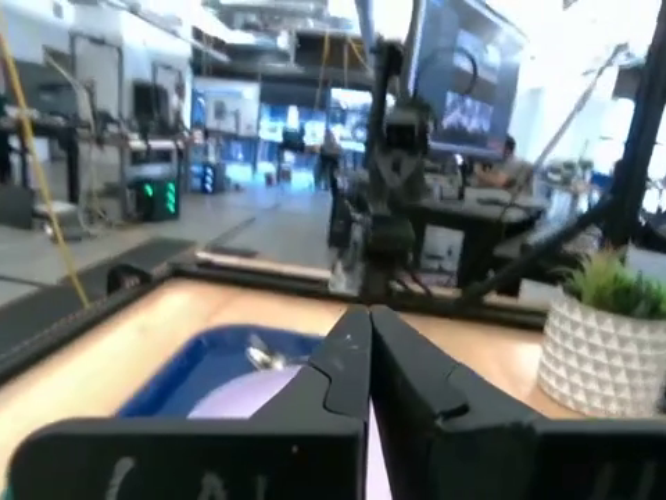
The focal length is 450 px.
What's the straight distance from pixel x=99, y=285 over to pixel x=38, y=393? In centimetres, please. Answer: Roughly 273.8 centimetres.
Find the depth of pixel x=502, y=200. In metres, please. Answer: Looks like 1.242 metres.
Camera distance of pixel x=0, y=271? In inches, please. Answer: 113.8 inches.
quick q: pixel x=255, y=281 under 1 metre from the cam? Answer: yes
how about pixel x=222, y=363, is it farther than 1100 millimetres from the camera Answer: no
